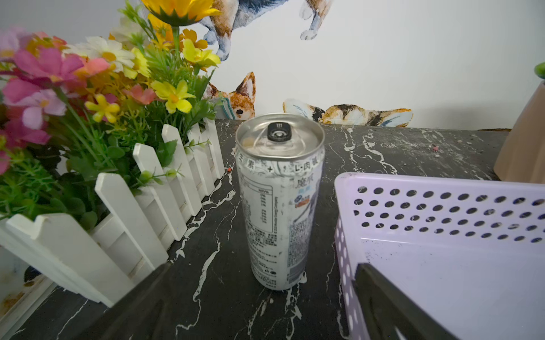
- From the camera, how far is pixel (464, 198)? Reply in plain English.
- It's roughly 0.176 m from the lens.
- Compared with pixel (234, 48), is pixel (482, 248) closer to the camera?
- yes
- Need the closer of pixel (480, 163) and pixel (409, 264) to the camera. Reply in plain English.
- Pixel (409, 264) is in front.
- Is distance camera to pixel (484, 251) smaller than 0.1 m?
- no
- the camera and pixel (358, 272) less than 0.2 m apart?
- yes
